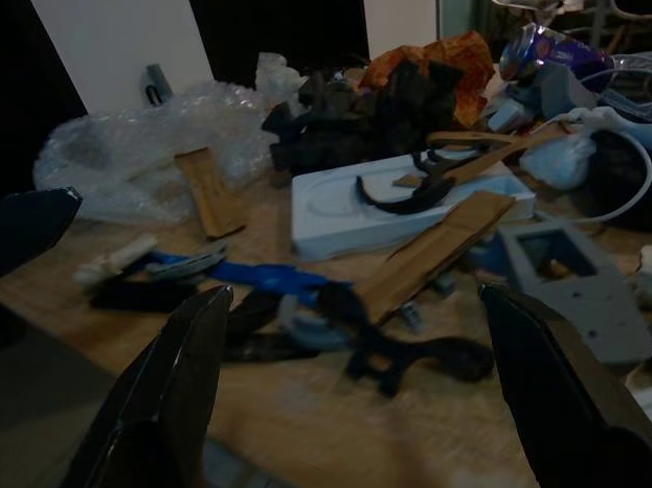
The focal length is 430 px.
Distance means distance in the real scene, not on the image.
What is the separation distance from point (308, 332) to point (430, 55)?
0.356 metres

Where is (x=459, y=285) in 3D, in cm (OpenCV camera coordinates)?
(7.8, 2.4, 24.8)

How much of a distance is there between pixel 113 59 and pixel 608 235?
0.866 m

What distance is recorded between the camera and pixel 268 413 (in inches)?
8.07

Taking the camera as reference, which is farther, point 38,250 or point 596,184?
point 596,184

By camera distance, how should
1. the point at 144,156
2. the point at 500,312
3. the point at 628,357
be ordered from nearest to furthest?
the point at 500,312 → the point at 628,357 → the point at 144,156

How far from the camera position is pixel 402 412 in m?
0.194

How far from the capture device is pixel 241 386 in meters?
0.221

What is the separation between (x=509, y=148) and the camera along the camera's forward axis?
0.320 m

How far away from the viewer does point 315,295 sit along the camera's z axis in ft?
0.839

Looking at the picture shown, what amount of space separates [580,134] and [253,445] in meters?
0.293

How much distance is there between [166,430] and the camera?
0.068 m

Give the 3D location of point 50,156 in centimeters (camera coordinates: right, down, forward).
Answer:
(-25.4, -8.1, 38.8)

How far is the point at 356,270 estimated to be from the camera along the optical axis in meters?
0.281

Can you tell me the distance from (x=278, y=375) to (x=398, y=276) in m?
0.086

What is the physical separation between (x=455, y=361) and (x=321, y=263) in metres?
0.123

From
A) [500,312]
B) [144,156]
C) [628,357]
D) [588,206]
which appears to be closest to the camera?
[500,312]

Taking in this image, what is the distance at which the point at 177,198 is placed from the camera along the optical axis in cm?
38.7

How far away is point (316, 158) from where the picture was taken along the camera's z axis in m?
0.398

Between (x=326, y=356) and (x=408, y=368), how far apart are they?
45 millimetres

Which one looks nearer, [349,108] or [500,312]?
[500,312]

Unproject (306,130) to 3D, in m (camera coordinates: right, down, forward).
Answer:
(-0.019, -0.108, 0.400)

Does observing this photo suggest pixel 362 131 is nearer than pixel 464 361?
No
